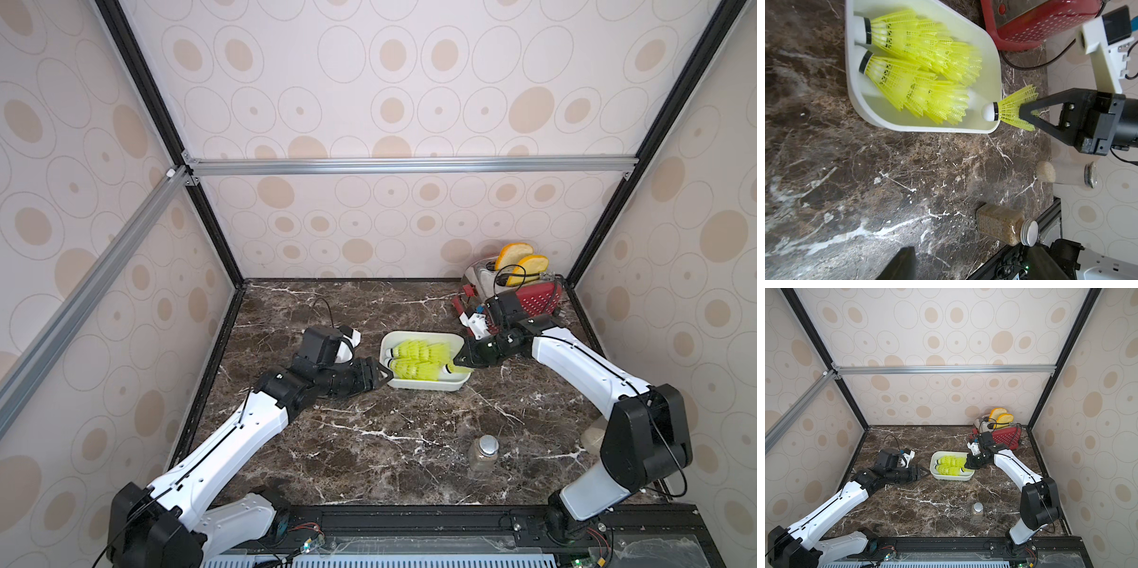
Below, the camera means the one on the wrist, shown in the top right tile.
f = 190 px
In image terms, is the silver lid seen at (x=1030, y=232) left of the end effector? no
Could you estimate how far the silver lid seen at (x=1030, y=232) is from the camera? 32.1 cm
